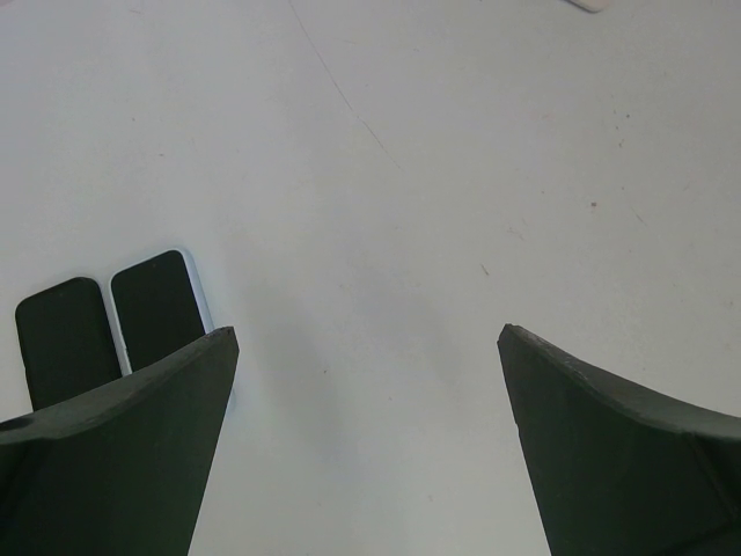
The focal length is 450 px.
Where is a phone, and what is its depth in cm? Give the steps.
Pixel: (67, 348)
Endpoints: (21, 352), (110, 329)
Apparent span = sqrt((110 - 21)**2 + (352 - 329)**2) = 92 px
Actual span ~ 8.0 cm
Distance = focal length * actual span / apparent span = 450 * 8.0 / 92 = 39.1 cm
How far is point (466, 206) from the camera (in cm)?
37.8
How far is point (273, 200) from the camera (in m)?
0.397
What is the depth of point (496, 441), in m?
0.339
